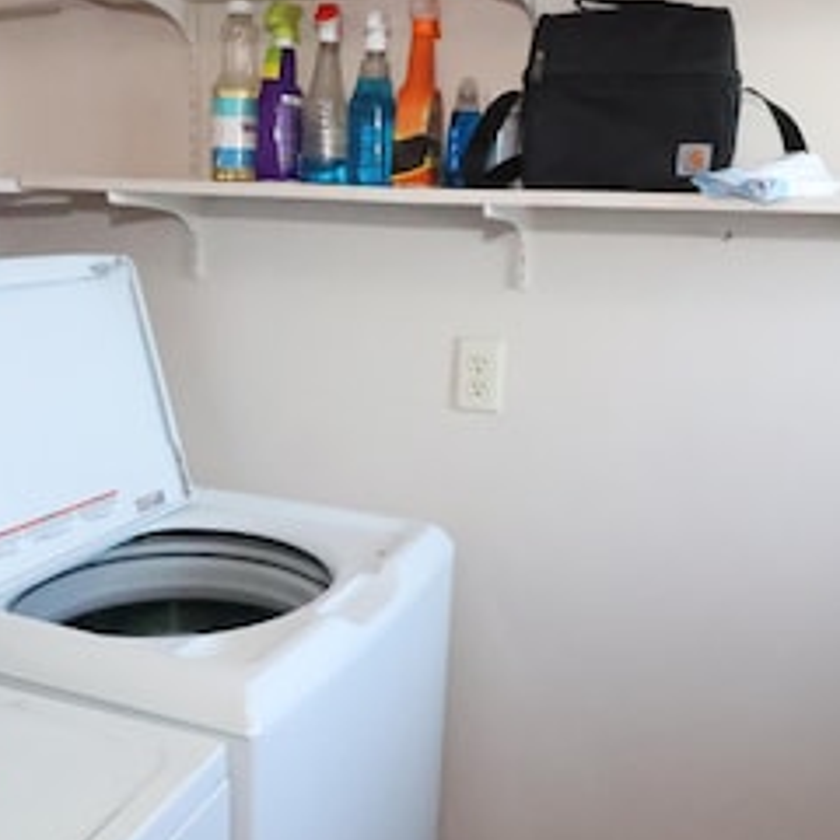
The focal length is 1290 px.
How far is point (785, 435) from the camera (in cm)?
194.1
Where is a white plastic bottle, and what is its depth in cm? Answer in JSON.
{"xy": [236, 96], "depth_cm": 193.2}
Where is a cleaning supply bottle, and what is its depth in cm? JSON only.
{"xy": [418, 106], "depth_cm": 195.5}
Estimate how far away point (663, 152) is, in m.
1.759
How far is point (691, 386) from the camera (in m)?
1.966
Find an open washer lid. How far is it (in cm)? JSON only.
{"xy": [26, 411], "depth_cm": 178.1}
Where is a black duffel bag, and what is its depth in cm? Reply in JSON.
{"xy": [624, 99], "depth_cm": 176.0}
